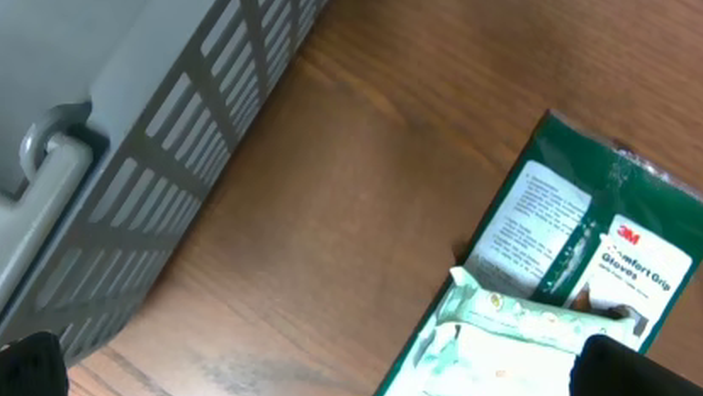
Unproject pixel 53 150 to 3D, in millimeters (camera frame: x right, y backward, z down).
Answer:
(-74, -132, -12)

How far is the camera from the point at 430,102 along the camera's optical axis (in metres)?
0.417

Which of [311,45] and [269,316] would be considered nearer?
[269,316]

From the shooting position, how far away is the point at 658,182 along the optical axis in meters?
0.407

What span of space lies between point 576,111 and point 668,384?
37.6 cm

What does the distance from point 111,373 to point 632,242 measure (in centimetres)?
37.2

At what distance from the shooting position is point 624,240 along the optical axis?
39.3cm

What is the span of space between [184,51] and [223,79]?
9.9 centimetres

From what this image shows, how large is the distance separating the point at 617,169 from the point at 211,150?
288mm

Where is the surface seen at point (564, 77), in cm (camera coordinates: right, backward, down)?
(16.0, -42.5, -9.2)

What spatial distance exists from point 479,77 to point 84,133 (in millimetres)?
338

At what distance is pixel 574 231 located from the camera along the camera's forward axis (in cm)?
39.3

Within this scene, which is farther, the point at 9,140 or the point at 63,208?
the point at 9,140

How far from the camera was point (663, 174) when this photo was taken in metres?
0.411

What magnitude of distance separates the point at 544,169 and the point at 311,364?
214mm

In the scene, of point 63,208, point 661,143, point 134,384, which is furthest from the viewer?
point 661,143

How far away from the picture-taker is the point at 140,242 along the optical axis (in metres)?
0.255

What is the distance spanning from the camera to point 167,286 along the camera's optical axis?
38.8 cm

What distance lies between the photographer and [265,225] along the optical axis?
398 mm

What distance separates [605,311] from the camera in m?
0.386

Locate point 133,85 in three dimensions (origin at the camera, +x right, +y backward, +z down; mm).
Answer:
(-56, -136, -29)

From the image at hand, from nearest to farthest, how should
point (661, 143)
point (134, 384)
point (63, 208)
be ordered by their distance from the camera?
point (63, 208)
point (134, 384)
point (661, 143)
